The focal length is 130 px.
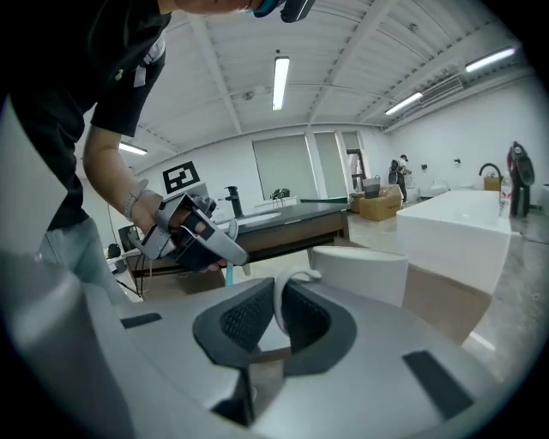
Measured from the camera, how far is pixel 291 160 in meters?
3.37

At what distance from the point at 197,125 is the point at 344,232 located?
12.196ft

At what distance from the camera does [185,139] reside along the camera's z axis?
279.3cm

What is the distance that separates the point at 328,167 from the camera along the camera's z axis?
346.8cm

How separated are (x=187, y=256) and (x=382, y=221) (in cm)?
291.2

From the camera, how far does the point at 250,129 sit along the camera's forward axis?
2995mm

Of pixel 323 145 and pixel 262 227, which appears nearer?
pixel 262 227

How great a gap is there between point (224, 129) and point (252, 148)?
0.92 meters

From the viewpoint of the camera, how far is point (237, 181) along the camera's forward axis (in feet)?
10.68

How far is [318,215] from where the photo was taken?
0.36 m

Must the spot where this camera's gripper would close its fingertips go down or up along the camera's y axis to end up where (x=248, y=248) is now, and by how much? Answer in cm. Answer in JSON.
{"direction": "down", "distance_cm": 3.5}

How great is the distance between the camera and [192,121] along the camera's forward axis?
2.21 metres

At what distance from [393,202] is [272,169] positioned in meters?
2.95

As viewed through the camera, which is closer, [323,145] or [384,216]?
[384,216]

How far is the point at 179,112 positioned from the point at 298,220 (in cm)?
322.3

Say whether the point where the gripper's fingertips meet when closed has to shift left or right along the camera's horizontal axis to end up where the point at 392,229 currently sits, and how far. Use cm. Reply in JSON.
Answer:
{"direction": "right", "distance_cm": 185.2}

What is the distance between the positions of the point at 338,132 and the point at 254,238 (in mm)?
4318

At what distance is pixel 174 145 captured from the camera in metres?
2.73

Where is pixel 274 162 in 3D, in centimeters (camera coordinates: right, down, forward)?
(-13.6, -144.6, 332.6)

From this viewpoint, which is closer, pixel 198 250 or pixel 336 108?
pixel 198 250

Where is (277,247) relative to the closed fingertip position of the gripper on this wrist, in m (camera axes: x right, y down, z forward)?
(0.002, 0.034, 0.251)

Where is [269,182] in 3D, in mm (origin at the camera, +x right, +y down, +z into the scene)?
(-250, -913, 3392)

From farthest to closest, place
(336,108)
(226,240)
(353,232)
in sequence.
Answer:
(336,108) > (353,232) > (226,240)

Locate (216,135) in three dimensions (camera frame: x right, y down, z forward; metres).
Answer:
(-1.626, -2.095, 2.868)

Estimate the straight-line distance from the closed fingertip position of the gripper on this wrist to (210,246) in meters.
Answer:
0.11

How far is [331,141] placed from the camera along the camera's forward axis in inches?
132.03

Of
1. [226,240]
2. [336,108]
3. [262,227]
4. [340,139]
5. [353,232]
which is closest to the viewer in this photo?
[226,240]
